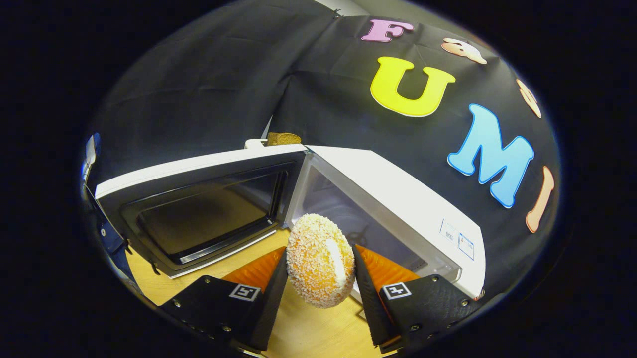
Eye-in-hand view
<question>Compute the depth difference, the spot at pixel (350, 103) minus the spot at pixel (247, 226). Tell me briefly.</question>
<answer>13.4 inches.</answer>
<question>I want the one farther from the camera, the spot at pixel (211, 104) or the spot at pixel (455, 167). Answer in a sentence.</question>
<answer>It would be the spot at pixel (211, 104).</answer>
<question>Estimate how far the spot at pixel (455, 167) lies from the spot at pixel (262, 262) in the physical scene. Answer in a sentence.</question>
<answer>It's about 25.2 inches.</answer>
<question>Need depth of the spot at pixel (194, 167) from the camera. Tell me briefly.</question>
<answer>Somewhere near 5.1 inches.</answer>
